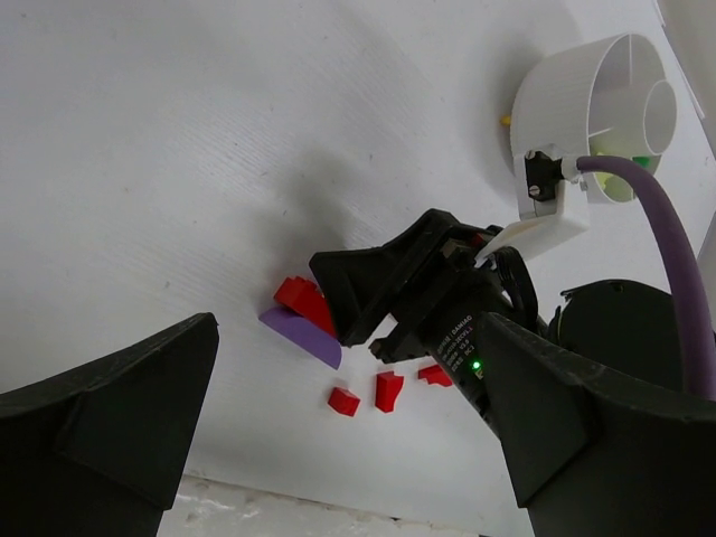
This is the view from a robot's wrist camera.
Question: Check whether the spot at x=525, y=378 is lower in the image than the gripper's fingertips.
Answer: yes

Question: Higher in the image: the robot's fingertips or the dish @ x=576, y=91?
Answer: the dish @ x=576, y=91

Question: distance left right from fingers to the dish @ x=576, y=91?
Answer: right 18.4 centimetres

